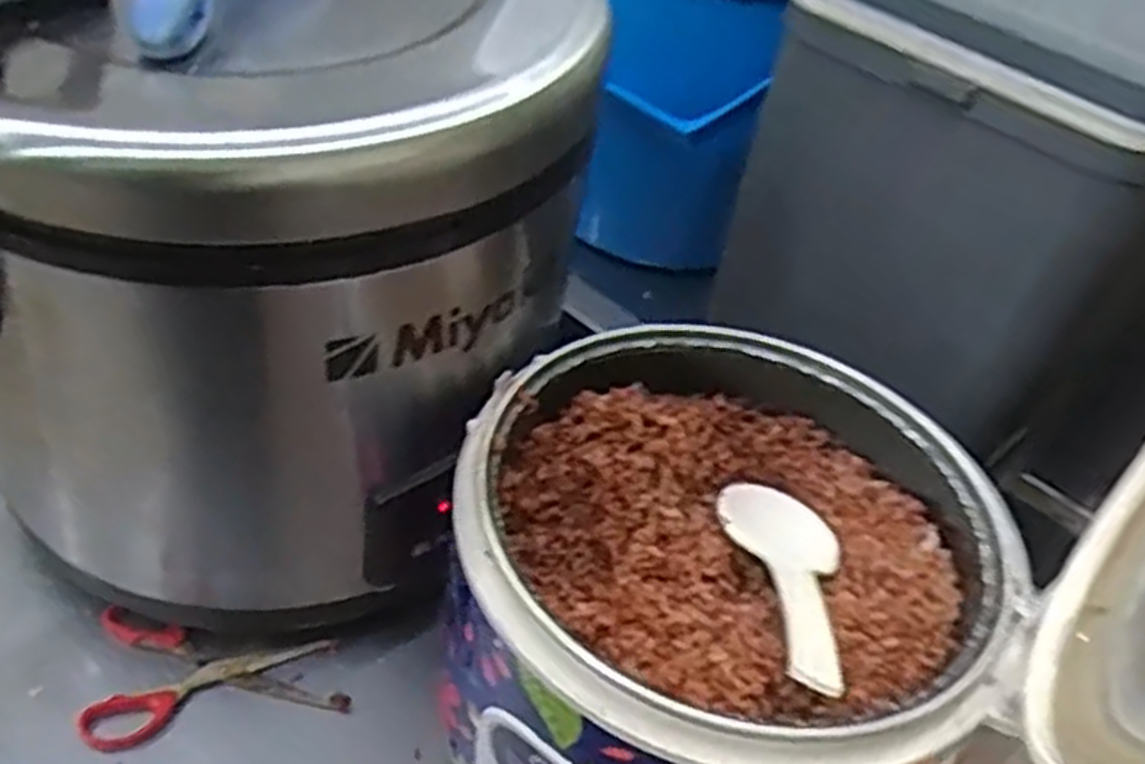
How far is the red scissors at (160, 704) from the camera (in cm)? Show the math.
Edges: (100, 614), (333, 648)
Actual size parallel to the image plane ≈ 14.1 cm
Size in pixels = √((333 − 100)² + (648 − 614)²) = 235 px
Focal length ≈ 1000 px
Distance from the camera = focal length × actual size / size in pixels = 1000 × 14.1 / 235 = 60.0 cm
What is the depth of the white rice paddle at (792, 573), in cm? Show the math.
Edges: (741, 482), (838, 698)
Actual size parallel to the image plane ≈ 11.2 cm
Size in pixels = √((838 − 741)² + (698 − 482)²) = 237 px
Distance from the camera = focal length × actual size / size in pixels = 1000 × 11.2 / 237 = 47.3 cm
